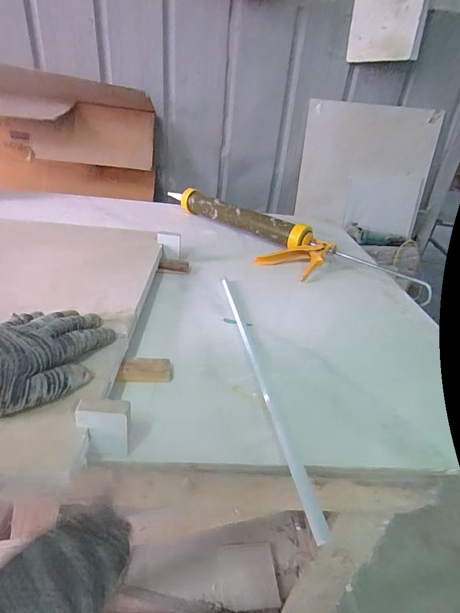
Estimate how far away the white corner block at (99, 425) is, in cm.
29.5
